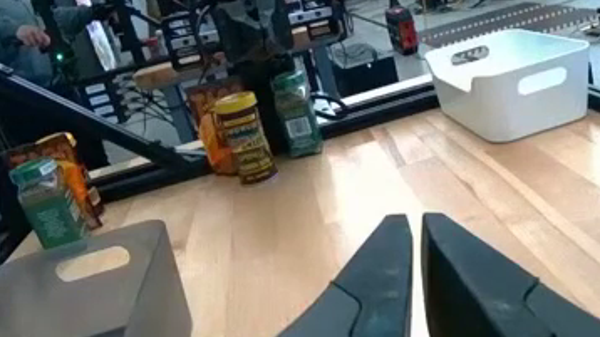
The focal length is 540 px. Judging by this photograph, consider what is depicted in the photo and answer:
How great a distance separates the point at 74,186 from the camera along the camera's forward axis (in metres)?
0.682

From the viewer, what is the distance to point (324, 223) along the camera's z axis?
0.530 metres

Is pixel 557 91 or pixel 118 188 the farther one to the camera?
pixel 118 188

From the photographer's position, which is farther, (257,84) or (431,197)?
(257,84)

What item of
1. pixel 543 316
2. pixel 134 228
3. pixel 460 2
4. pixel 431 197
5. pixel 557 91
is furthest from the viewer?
pixel 460 2

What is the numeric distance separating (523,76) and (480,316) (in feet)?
1.774

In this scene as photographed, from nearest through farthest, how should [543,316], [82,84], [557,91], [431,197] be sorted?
[543,316]
[431,197]
[557,91]
[82,84]

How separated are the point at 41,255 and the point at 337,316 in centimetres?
43.0

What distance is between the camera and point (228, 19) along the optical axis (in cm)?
55.2

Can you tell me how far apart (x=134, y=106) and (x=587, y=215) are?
2152 mm

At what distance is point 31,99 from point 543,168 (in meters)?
0.632

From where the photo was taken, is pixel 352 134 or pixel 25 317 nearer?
pixel 25 317

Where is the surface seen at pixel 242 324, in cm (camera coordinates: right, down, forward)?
(-4.2, 11.7, 41.9)

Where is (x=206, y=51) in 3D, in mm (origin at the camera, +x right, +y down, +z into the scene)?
(-99, -127, 595)

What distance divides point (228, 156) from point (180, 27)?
0.202 metres

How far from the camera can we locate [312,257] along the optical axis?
1.564 ft

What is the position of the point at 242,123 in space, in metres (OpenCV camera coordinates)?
(-0.067, -0.055, 0.664)

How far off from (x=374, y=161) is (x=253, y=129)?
152mm

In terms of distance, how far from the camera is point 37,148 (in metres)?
0.667

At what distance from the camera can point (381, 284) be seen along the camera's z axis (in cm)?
7.3

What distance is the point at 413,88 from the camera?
2.688 feet

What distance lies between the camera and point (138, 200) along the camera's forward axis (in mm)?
745

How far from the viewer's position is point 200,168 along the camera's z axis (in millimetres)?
765
